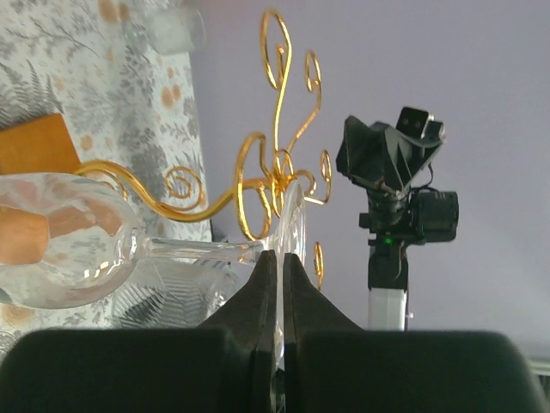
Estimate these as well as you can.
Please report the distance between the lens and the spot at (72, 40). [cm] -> Roughly 50.3 cm.
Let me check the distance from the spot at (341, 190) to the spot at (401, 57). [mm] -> Somewhere around 316 mm.
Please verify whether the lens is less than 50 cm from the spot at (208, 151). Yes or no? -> no
